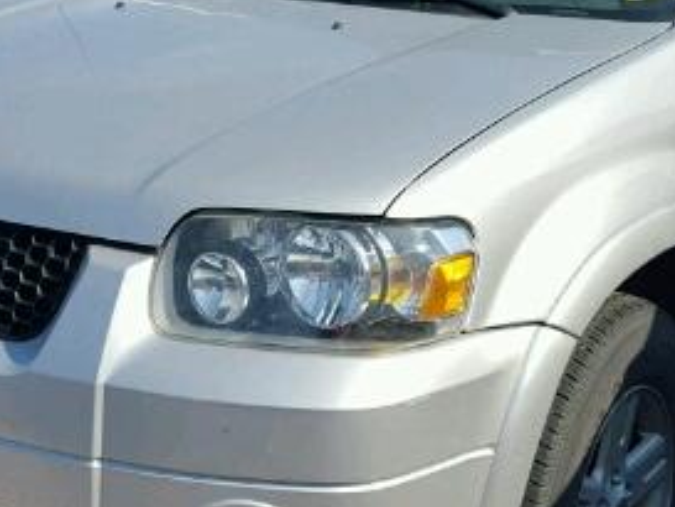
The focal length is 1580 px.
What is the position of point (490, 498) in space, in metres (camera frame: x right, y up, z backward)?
(0.25, -0.40, -2.54)

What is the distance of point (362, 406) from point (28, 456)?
0.54 m

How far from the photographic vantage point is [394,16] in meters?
3.32

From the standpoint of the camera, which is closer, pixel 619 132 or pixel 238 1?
pixel 619 132

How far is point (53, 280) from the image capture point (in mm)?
2541

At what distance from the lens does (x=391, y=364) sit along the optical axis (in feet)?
7.87

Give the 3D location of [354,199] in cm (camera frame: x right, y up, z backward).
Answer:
(3, 8, -244)

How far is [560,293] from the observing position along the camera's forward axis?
2626 mm

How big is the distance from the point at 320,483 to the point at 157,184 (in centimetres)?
54

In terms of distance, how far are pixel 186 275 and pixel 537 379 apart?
596mm

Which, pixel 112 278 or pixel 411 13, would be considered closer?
pixel 112 278

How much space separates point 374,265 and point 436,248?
4.1 inches

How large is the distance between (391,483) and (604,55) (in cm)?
106

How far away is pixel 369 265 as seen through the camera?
242 cm

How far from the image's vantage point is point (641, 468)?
3.15m

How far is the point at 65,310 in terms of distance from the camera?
2485 millimetres

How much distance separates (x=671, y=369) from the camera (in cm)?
312

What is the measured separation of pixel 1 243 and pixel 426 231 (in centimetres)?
70

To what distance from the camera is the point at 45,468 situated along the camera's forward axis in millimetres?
2465

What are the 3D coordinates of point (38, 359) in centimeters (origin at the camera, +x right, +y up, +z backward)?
(-47, -17, -246)
